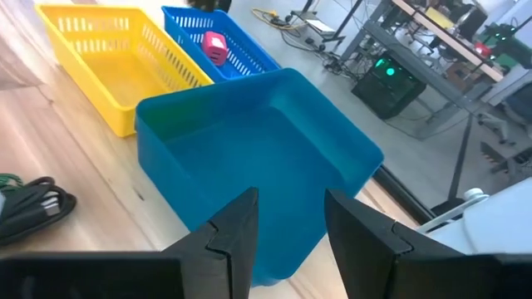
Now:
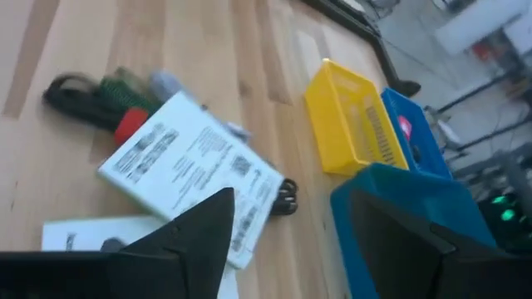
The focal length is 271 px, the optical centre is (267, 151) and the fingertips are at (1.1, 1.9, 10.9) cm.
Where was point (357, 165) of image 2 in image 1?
[130, 113]
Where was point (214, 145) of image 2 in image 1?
out of view
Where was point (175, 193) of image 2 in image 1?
out of view
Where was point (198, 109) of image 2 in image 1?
out of view
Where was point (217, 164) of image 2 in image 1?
out of view
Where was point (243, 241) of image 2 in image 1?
out of view
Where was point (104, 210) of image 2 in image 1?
out of view
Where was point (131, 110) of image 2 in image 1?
out of view
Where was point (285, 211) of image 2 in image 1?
[49, 219]
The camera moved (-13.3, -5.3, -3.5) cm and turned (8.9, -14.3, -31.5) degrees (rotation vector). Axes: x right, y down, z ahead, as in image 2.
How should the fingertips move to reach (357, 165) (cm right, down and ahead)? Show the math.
In image 1: (130, 113)
Lens distortion: small
Without the rotation = (130, 113) rotated by (-8.9, 14.3, 31.5) degrees = (231, 113)
Disparity in x = 231 - 357 = -126 px
Pixels from centre = 231 - 267 = -36 px
Depth = (focal length * move right - pixels from centre * move ahead) / disparity = (271 * (-13.3) - (-36) * (-3.5)) / (-126) = (-3604.3 - 126) / (-126) = -3730.3 / (-126) = 29.6 cm
Right of the camera = (x - centre x) * depth / focal length = (357 - 267) * 29.6 / 271 = 9.8 cm
Down from the camera = (y - centre y) * depth / focal length = (165 - 151) * 29.6 / 271 = 1.5 cm
Offset = (right, down, depth) - fingertips = (9.8, 1.5, 29.6) - (1.1, 1.9, 10.9) = (8.7, -0.4, 18.7) cm
Between the fingers? no
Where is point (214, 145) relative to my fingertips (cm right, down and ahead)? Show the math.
In image 1: out of view, so can't triangulate
Depth by eye ~ 20.9 cm
Right of the camera = (x - centre x) * depth / focal length = (214 - 267) * 20.9 / 271 = -4.1 cm
Down from the camera = (y - centre y) * depth / focal length = (145 - 151) * 20.9 / 271 = -0.5 cm
Offset = (right, down, depth) - fingertips = (-4.1, -0.5, 20.9) - (1.1, 1.9, 10.9) = (-5.2, -2.4, 10.0) cm
Between the fingers? no
